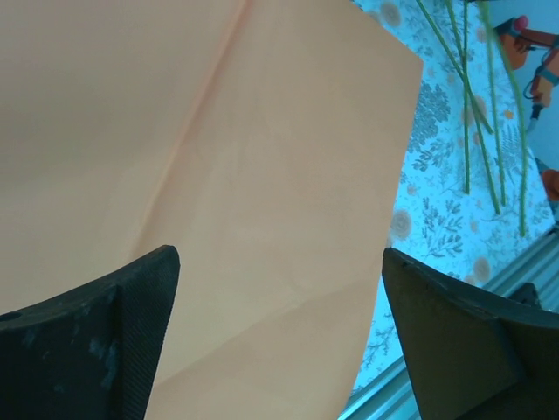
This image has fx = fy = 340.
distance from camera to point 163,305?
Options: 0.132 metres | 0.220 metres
0.132 metres

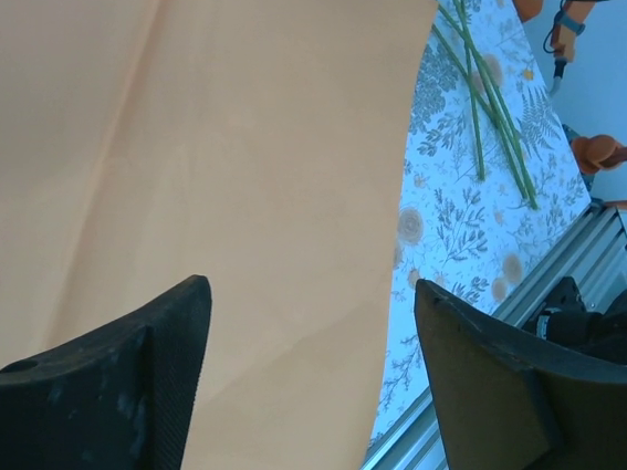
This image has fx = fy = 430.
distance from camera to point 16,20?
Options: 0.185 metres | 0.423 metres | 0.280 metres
0.280 metres

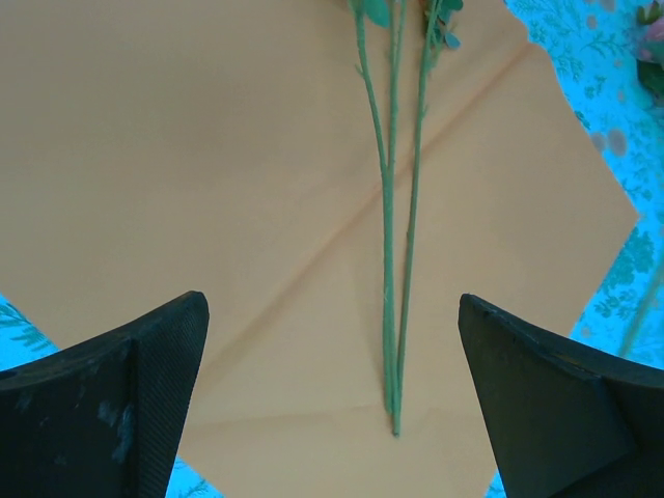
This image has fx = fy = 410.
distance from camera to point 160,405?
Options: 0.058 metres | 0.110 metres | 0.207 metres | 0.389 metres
0.110 metres

